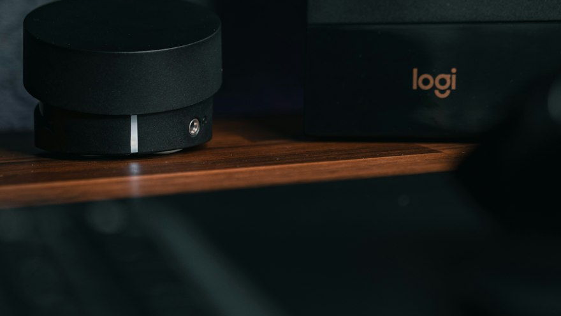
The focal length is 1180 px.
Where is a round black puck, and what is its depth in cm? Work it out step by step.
Pixel: (122, 73)
Endpoints: (25, 75), (220, 71)
Apparent span = √((220 − 25)² + (75 − 71)²) = 195 px
Actual span ≈ 7.0 cm
Distance = focal length × actual span / apparent span = 1180 × 7.0 / 195 = 42.4 cm
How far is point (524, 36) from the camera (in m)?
0.450
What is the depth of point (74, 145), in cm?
42.5
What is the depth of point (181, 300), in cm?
31.8
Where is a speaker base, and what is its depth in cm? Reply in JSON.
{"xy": [424, 76], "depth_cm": 45.3}
